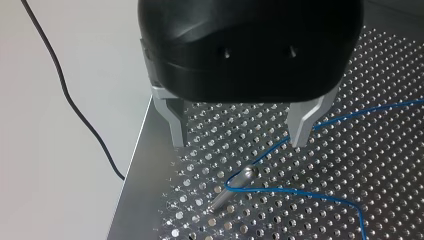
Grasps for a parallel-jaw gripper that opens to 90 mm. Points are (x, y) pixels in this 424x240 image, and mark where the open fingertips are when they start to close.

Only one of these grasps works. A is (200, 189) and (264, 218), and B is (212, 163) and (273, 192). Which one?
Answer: B

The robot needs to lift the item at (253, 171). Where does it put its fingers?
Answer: [[240, 162], [242, 199]]

